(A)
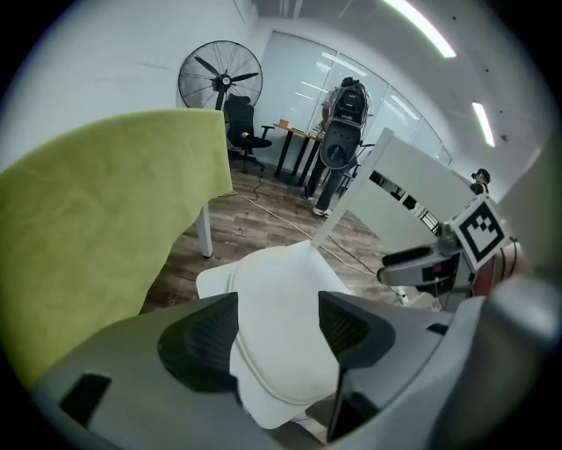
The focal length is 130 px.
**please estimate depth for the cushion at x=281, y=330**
24 cm

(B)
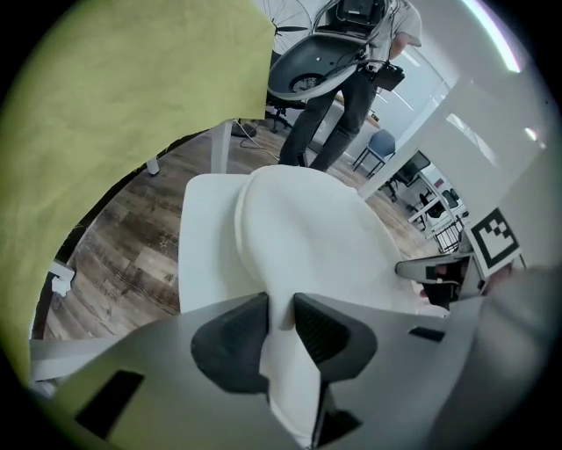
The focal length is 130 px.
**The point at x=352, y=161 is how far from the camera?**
216 cm

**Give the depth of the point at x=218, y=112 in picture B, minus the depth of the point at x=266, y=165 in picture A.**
-218 cm

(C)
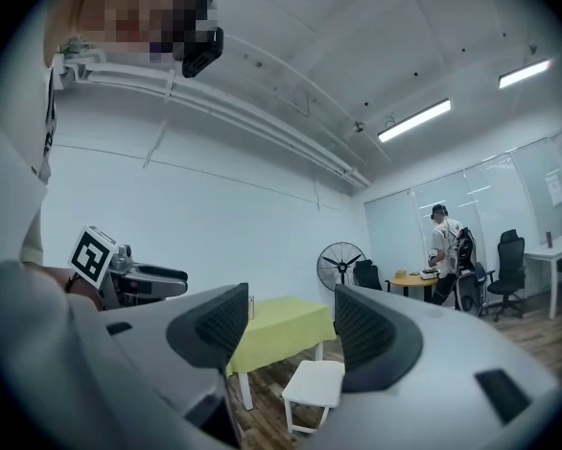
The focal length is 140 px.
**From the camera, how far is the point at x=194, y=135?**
156 cm

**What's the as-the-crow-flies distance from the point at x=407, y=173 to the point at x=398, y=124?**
137 cm

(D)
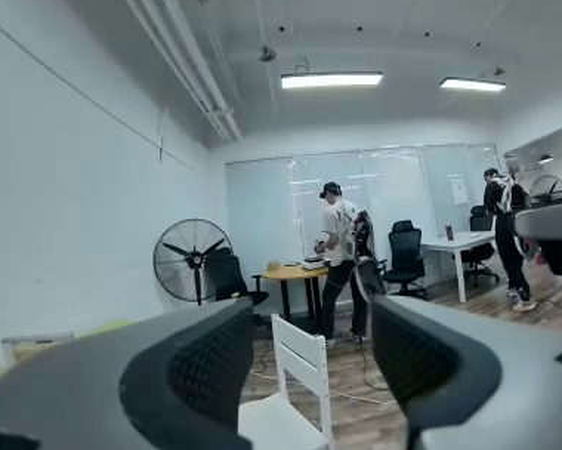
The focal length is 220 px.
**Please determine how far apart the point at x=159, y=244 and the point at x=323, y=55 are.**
322 cm

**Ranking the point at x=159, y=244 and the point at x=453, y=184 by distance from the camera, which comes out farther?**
The point at x=453, y=184

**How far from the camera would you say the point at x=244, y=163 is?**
358 cm

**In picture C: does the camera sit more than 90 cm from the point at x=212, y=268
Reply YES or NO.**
YES

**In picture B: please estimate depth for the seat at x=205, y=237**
13 cm

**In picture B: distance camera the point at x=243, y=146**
112 cm

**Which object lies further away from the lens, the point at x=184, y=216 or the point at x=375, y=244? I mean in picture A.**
The point at x=375, y=244

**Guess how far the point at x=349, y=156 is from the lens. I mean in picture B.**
217 cm

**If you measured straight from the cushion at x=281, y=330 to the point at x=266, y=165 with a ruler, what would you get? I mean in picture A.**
261 cm

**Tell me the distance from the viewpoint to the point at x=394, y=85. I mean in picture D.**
329 cm

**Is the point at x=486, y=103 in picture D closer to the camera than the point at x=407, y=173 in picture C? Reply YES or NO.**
NO

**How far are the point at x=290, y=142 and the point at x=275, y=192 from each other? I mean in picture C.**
76 cm

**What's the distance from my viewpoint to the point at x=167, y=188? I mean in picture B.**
63 cm

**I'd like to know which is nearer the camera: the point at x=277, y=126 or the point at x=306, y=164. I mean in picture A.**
The point at x=277, y=126

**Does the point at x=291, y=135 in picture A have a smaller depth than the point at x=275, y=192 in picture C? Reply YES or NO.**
YES

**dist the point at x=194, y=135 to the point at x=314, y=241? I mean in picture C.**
235 cm

